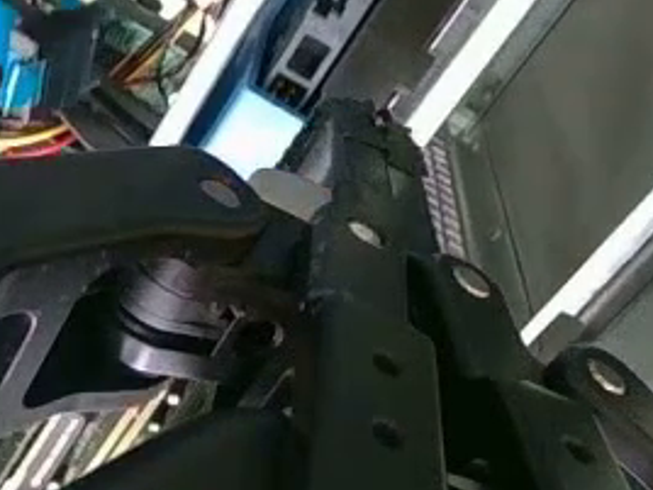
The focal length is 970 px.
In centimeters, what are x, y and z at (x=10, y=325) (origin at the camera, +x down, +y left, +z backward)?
(0.8, 3.1, -9.5)

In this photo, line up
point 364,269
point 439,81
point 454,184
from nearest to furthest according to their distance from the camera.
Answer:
1. point 364,269
2. point 439,81
3. point 454,184

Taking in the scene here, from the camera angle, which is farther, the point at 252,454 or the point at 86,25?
the point at 86,25

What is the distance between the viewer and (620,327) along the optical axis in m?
0.179

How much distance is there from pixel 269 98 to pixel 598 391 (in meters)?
0.086

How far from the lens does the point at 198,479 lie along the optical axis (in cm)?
7.7

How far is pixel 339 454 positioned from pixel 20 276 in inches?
1.29

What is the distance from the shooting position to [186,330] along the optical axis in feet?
0.355

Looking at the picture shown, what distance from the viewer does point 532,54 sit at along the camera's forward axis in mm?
324

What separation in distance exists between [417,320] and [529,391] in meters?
0.022

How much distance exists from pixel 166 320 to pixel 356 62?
0.083m

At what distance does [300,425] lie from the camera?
82 mm

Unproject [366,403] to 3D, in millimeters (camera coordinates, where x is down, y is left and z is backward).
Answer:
(14, -3, -85)

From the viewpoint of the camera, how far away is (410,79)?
0.581ft

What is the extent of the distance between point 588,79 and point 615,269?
0.361ft

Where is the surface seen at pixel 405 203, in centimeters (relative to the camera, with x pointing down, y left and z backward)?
(-0.6, -1.1, -13.8)

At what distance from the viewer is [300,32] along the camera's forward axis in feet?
0.565

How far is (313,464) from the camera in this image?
0.246 feet

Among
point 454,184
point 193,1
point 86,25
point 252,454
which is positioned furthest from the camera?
point 454,184

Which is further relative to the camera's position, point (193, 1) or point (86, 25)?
point (193, 1)

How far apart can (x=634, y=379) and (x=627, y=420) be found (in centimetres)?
1.1

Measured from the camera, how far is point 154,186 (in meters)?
0.106

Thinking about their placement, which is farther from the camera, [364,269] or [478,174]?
[478,174]
